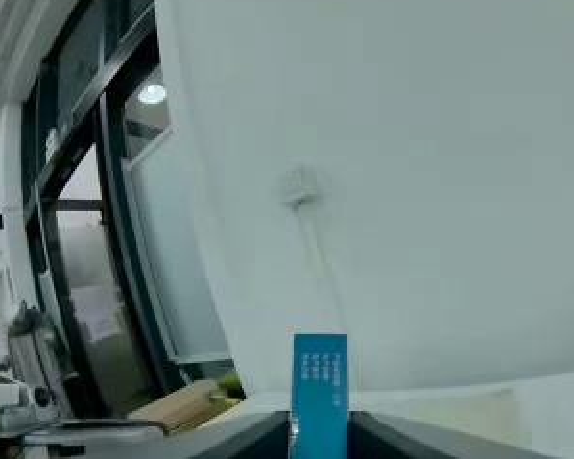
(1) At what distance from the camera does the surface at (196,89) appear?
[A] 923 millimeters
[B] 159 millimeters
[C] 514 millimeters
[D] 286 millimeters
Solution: [A]
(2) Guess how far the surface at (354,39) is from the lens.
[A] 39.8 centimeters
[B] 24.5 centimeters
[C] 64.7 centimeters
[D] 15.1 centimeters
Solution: [C]
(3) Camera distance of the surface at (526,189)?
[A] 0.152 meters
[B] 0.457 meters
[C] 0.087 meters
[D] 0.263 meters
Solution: [B]
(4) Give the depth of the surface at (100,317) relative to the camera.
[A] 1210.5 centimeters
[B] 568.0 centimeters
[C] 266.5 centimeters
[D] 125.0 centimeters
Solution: [C]
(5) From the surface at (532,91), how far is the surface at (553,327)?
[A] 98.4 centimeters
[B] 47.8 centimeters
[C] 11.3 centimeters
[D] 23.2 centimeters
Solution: [B]
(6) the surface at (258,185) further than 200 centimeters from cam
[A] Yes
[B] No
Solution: [B]
